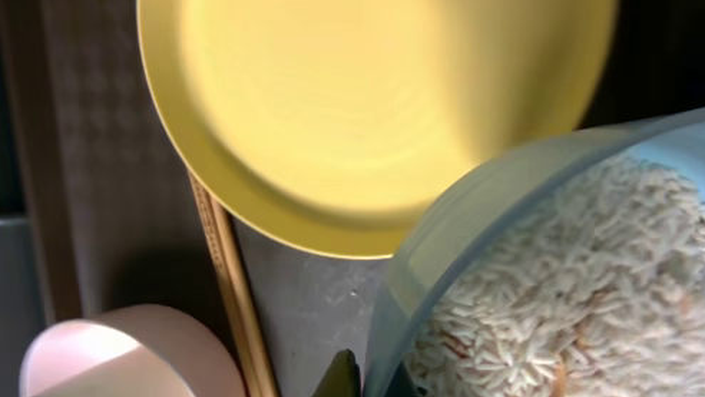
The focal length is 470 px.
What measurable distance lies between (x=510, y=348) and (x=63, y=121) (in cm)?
25.7

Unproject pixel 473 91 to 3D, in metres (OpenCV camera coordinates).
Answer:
(0.047, -0.042, 0.182)

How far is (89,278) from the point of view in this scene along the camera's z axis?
0.274m

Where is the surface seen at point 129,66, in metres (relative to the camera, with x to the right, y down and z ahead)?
(-0.111, -0.066, 0.236)

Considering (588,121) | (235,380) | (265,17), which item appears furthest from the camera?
(235,380)

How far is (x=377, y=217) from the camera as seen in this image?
0.203m

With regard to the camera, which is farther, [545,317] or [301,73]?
[301,73]

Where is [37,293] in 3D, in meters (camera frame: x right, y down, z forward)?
(-0.187, 0.056, 0.276)

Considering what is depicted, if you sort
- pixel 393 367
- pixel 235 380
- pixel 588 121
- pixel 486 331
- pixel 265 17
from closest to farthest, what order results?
pixel 393 367 → pixel 486 331 → pixel 588 121 → pixel 265 17 → pixel 235 380

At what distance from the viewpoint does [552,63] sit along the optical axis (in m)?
0.169

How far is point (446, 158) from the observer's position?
0.190m

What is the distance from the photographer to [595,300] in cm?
11.2

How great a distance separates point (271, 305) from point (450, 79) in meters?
0.140

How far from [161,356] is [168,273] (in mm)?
56

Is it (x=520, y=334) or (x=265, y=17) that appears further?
(x=265, y=17)

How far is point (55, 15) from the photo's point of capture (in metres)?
0.245

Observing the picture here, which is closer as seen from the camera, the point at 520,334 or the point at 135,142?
the point at 520,334

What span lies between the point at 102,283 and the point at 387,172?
0.186 m

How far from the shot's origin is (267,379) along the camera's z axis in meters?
0.244

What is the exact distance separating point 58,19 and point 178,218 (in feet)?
0.393

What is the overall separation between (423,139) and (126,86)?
15.4 centimetres

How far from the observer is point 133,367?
0.703ft

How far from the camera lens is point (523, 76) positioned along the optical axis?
17.4 cm
